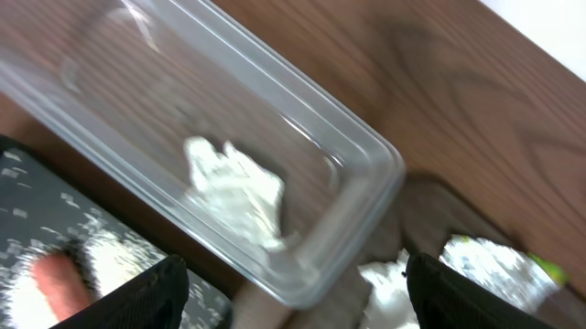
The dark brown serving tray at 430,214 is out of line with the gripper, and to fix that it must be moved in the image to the left.
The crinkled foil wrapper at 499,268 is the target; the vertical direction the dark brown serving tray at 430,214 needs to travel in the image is down.
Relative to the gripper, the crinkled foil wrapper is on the right.
